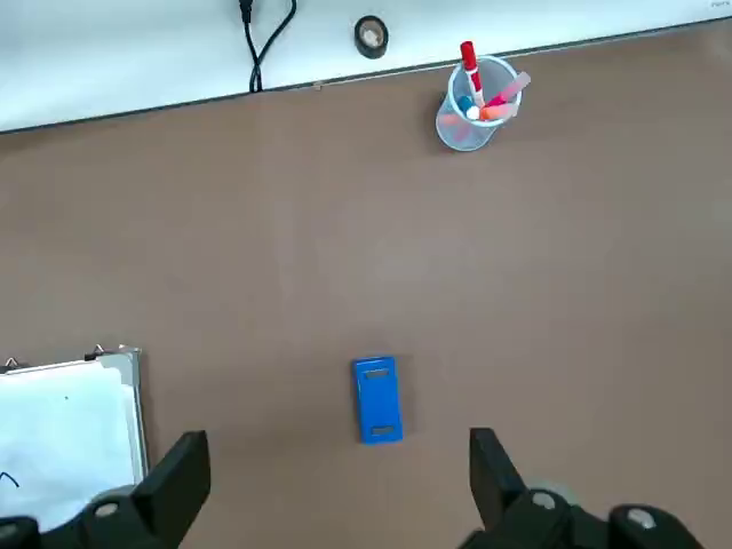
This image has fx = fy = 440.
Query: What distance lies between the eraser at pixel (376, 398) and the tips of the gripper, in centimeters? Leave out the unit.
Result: 42.6
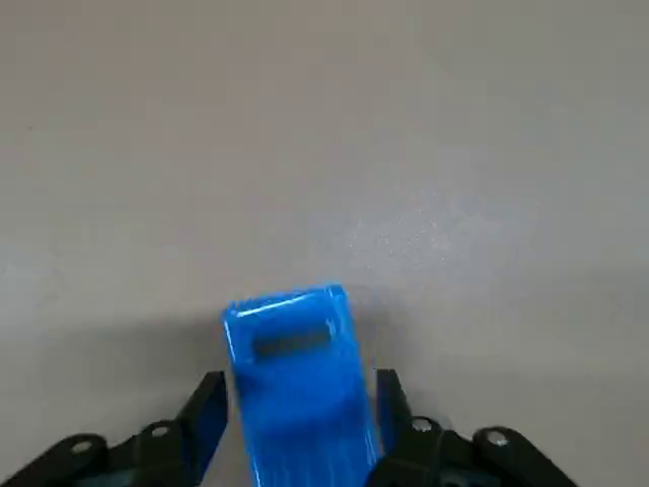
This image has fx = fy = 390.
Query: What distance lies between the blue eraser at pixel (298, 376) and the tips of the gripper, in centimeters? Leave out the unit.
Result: 0.6
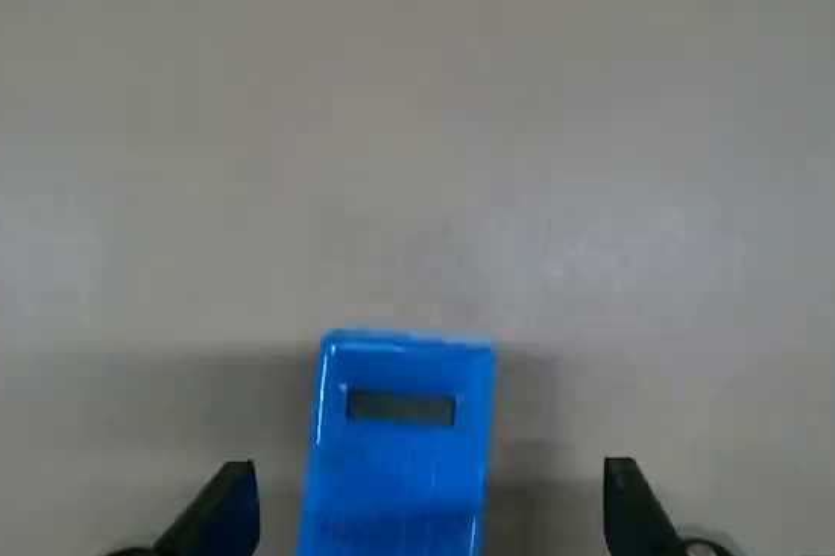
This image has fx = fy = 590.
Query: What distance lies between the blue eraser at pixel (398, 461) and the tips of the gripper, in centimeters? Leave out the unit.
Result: 1.1
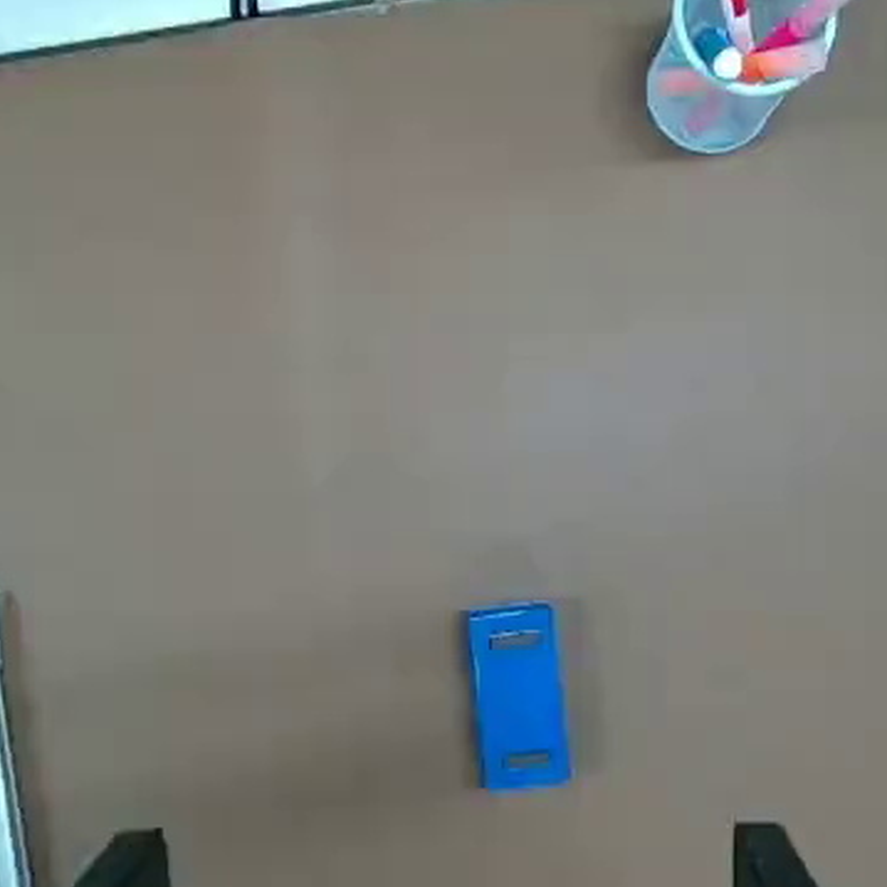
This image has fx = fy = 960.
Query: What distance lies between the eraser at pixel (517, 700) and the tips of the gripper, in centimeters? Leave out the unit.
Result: 42.1
